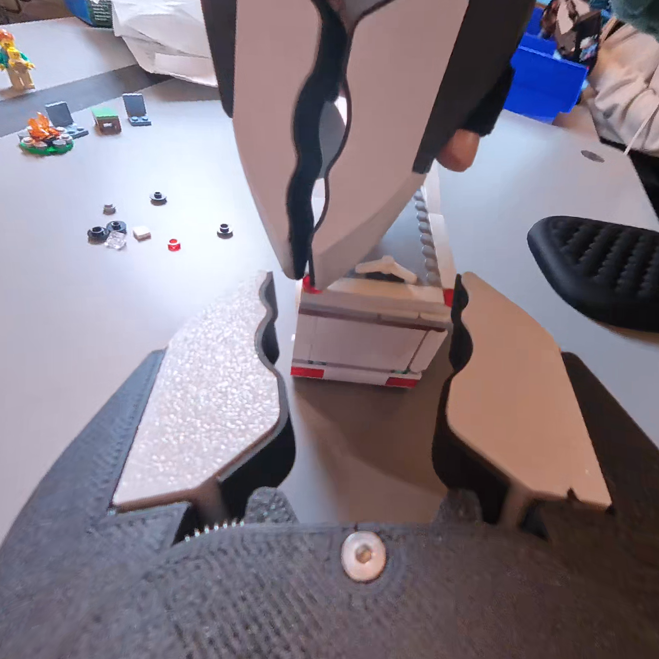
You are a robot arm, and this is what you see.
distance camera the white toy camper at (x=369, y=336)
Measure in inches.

6.2

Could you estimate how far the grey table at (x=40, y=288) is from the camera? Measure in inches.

8.4

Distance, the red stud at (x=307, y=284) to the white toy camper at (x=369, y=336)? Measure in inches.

1.4

